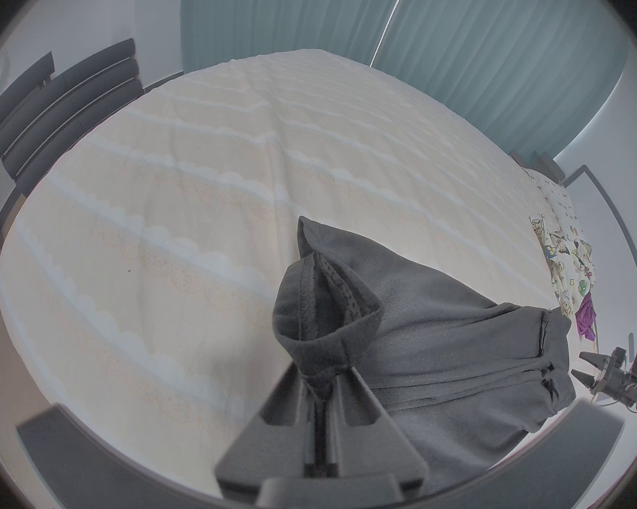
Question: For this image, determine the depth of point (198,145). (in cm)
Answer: 17.5 centimeters

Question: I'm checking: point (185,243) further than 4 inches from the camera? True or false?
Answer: true

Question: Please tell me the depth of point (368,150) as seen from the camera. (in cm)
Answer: 23.6 centimeters

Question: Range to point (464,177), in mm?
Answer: 303 millimeters

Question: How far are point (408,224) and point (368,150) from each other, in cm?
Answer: 12.4 centimeters

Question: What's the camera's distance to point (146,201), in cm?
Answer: 13.0 centimeters

